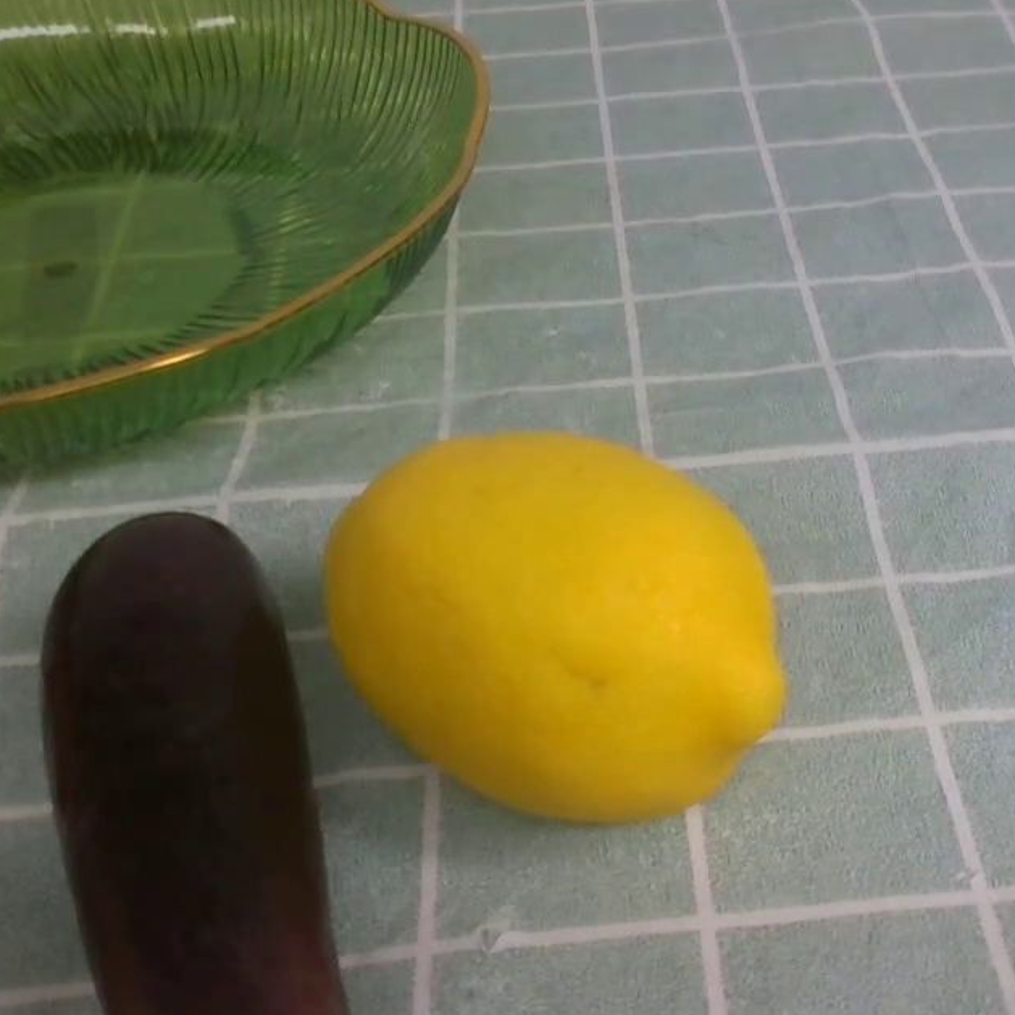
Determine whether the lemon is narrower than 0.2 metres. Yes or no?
yes
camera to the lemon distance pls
0.232 metres
